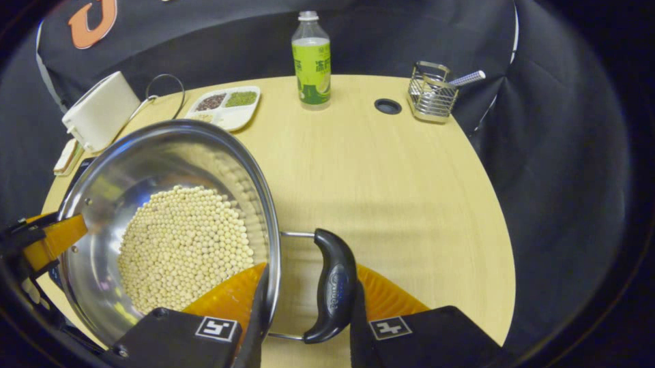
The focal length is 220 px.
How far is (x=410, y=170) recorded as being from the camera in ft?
1.058

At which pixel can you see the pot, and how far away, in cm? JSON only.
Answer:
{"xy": [136, 161], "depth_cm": 17.9}

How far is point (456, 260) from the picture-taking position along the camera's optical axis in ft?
0.779

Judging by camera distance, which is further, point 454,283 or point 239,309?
point 454,283

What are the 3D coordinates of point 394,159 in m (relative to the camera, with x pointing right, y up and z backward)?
(0.107, 0.044, -0.334)

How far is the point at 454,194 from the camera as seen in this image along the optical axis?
11.66 inches

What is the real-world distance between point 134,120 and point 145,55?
0.246 metres

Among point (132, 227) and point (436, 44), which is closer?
point (132, 227)

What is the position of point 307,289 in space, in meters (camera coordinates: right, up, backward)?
(-0.020, -0.137, -0.219)

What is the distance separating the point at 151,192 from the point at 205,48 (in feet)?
1.710

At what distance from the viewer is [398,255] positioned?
0.247 m

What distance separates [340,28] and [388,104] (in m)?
0.300

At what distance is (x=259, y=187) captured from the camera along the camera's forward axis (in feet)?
0.428

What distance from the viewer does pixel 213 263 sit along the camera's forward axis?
174 mm

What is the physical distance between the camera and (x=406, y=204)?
0.288 m

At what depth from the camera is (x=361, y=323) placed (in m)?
0.075

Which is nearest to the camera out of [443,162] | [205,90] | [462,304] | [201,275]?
[201,275]

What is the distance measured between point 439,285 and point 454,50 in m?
0.727
